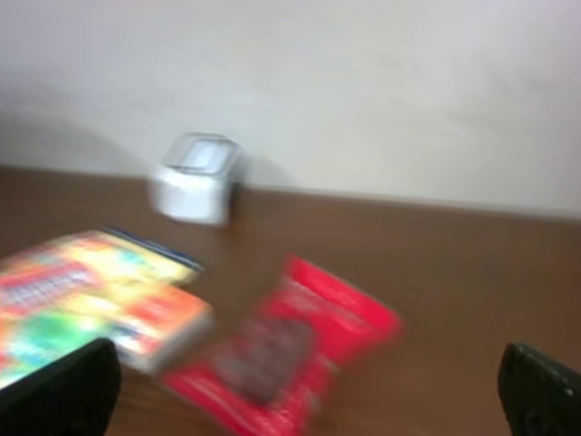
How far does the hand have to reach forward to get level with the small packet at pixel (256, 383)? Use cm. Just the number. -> 14
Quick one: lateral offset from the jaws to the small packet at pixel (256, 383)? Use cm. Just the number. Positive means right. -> -4
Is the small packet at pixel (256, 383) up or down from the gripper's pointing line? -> down
